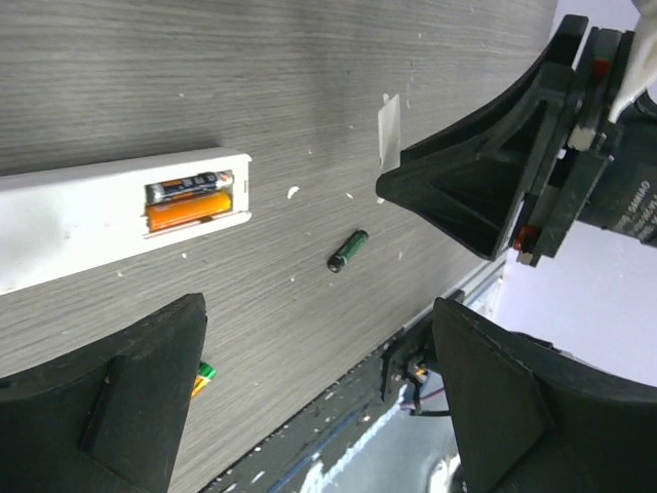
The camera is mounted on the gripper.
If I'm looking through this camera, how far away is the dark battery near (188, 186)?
Somewhere near 19.4 centimetres.
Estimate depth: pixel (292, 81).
25.1 centimetres, roughly.
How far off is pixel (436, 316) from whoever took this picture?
The depth is 14.3 centimetres.
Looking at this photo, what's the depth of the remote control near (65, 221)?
I'd estimate 15.5 centimetres.
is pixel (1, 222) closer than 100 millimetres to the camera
No.
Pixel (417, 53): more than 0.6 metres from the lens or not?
No.
